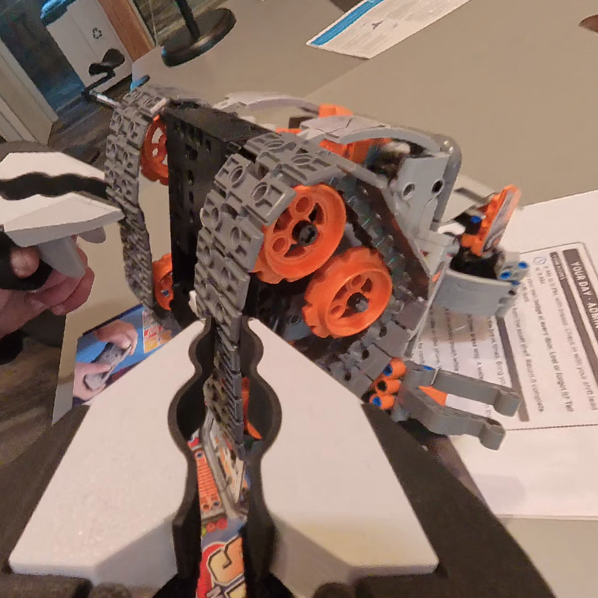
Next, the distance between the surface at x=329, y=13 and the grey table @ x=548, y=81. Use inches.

approximately 33.3in

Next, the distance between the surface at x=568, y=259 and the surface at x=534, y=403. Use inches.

approximately 4.2in

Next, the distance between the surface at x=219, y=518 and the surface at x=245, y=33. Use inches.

approximately 53.8in

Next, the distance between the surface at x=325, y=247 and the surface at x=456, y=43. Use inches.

approximately 19.7in

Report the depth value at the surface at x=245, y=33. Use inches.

approximately 50.8in

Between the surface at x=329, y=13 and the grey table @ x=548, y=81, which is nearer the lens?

the grey table @ x=548, y=81

